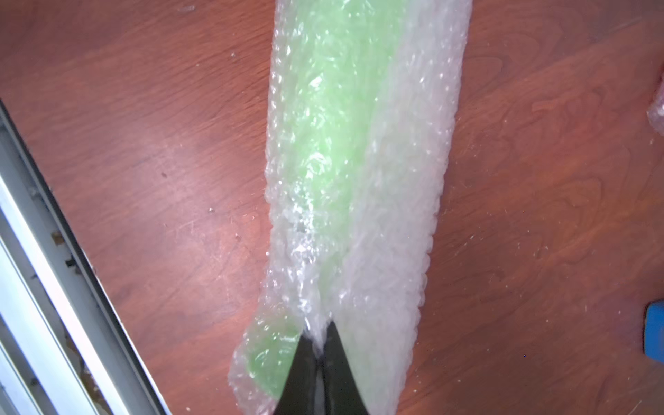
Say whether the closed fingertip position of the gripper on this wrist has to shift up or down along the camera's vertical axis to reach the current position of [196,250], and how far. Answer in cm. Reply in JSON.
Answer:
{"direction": "up", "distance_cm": 2.1}

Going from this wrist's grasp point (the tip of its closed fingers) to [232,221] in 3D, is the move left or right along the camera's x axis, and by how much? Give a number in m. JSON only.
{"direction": "left", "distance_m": 0.064}

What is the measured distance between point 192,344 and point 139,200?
0.338 feet

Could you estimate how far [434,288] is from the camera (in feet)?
0.637

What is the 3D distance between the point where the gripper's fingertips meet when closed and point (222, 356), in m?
0.121

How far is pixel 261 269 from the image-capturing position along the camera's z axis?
0.559 feet

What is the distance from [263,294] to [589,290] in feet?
0.993

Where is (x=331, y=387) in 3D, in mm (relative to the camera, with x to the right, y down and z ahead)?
(3, 47, 64)

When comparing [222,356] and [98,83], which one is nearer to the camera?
[98,83]

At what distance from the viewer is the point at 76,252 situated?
15.6cm

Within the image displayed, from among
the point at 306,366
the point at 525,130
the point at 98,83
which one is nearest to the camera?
the point at 306,366

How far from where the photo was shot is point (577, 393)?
9.09 inches

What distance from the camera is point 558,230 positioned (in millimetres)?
209

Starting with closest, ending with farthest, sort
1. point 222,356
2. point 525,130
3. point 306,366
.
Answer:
point 306,366 → point 222,356 → point 525,130

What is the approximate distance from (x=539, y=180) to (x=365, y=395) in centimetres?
22.3

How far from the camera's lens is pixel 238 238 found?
0.545 feet

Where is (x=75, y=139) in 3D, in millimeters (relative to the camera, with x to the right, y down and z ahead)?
(-155, -38, 146)

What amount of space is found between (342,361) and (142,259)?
0.156 m

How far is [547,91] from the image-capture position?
193 mm

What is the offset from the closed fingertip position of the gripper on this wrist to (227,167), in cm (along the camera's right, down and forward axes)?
(-6.6, -7.4, 6.5)

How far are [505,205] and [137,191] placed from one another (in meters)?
0.282

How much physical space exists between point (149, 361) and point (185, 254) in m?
0.078

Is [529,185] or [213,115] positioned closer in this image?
[213,115]

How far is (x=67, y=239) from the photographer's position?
0.155 metres

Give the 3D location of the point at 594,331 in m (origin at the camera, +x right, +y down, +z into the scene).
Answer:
(0.266, 0.116, 0.227)

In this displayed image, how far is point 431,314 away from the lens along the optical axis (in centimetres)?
19.6
